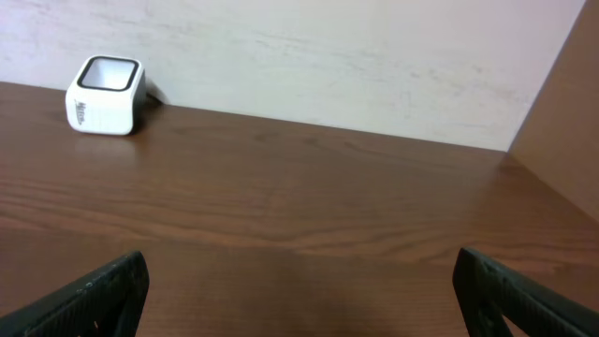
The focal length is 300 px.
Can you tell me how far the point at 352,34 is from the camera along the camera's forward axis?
0.53 metres

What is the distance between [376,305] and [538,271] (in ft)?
0.74

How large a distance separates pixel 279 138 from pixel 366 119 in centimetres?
19.7

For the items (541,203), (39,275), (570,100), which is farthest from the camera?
(570,100)

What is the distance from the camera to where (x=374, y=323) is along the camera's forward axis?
0.861 ft

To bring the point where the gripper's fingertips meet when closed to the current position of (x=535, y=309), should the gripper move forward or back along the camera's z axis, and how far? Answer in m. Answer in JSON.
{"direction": "back", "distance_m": 0.030}

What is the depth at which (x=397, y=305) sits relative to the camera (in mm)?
281

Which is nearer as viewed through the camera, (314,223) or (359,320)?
(359,320)

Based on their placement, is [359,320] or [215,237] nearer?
[359,320]

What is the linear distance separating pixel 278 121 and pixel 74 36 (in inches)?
15.16

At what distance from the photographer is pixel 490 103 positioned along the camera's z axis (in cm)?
61.2

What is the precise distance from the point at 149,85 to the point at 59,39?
0.16m

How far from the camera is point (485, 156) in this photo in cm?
61.9

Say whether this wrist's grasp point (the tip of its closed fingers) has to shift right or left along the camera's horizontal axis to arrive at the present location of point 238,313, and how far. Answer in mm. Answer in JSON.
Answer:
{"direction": "left", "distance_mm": 48}

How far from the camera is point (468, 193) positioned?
481 mm

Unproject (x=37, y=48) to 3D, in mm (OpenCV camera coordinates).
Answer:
(-459, -211, 534)

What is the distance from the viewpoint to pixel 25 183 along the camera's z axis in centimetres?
33.4

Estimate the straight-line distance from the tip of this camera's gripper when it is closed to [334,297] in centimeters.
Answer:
20.5

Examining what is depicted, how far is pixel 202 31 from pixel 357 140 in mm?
338

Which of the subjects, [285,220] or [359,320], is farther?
[285,220]

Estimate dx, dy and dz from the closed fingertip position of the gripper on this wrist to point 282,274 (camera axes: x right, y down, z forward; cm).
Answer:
(-1.4, 6.8, 19.4)

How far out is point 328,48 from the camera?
543mm

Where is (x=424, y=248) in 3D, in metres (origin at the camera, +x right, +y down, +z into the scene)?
(0.149, 0.095, 0.354)

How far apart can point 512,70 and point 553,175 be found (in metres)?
0.21

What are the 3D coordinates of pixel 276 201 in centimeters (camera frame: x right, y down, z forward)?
(-2.5, 4.3, 38.2)

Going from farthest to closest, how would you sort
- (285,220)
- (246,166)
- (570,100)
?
(570,100), (246,166), (285,220)

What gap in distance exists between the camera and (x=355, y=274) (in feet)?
1.00
